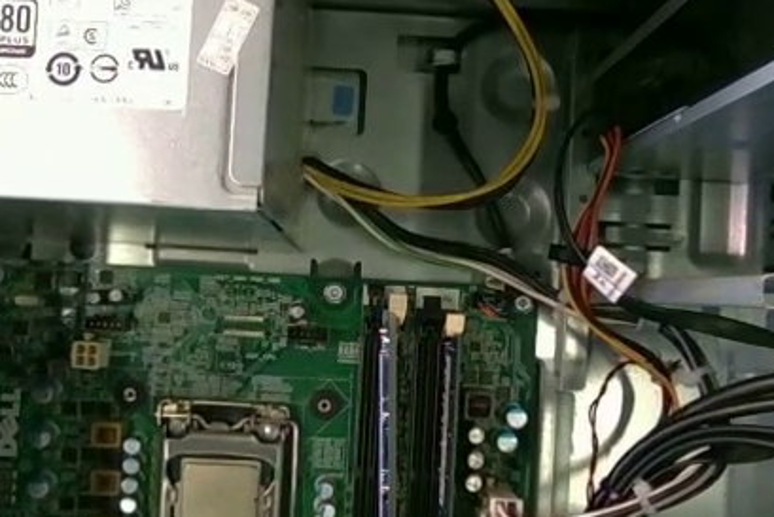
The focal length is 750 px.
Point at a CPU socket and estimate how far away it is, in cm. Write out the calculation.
Pixel: (224, 478)
Endpoints: (161, 491), (284, 491)
Span in the image = 284 - 161 = 123 px
Actual span ≈ 4.6 cm
Depth = focal length * actual span / span in the image = 750 * 4.6 / 123 = 28.0 cm
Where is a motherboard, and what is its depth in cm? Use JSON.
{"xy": [156, 445], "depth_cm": 28.5}
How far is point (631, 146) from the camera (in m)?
0.253
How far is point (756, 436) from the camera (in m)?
0.210
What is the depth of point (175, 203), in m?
0.148
